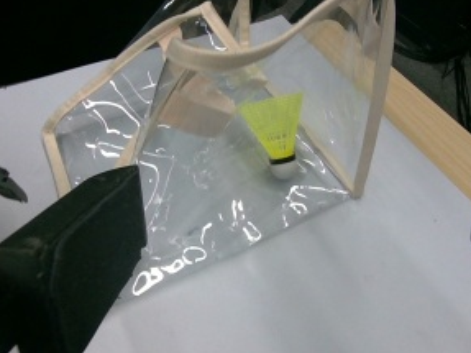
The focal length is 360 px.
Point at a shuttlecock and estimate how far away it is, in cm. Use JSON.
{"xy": [276, 130], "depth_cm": 33.0}
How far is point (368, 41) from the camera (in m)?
0.239
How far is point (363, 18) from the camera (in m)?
0.233
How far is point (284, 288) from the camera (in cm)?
29.0
